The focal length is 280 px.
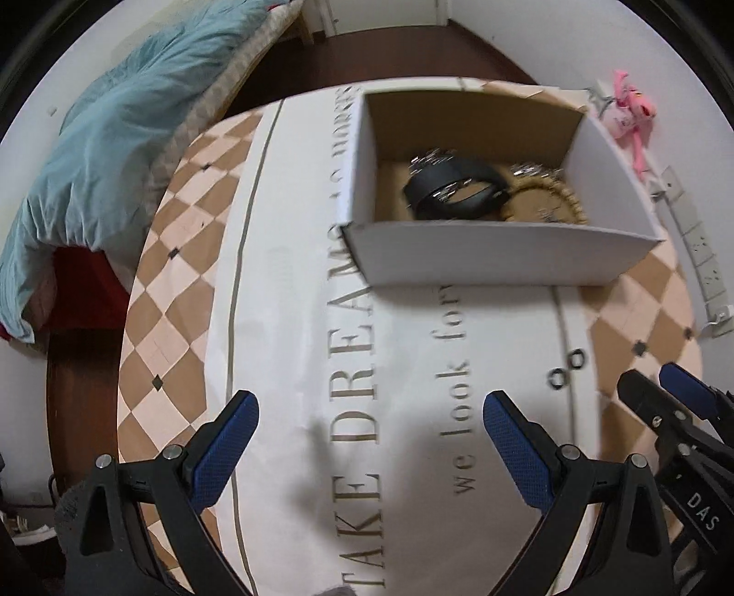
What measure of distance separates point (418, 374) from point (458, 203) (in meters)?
0.110

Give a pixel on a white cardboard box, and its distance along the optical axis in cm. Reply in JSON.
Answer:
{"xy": [500, 256], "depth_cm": 12.9}

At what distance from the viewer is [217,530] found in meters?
0.140

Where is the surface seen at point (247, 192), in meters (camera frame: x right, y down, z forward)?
(-0.112, -0.111, 0.227)

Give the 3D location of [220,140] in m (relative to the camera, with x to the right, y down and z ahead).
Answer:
(-0.188, -0.217, 0.271)

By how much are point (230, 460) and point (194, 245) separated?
0.692ft

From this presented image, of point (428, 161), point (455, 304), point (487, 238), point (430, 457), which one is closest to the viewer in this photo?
point (487, 238)

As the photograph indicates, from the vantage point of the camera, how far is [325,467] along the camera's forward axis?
0.149 meters

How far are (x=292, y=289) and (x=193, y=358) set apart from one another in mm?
96

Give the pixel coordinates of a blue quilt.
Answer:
(114, 137)

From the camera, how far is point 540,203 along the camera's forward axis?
179 millimetres

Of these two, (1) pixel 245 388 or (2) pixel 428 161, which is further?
(2) pixel 428 161

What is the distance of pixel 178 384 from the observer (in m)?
0.179

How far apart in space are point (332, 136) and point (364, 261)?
6.86 inches

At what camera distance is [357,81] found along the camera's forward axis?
1.005 meters

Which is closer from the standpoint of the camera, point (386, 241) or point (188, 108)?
point (386, 241)

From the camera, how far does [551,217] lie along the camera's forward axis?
0.174 m

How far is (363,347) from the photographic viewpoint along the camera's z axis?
0.553 feet

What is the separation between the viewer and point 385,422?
0.153 metres

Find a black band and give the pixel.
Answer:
(452, 188)
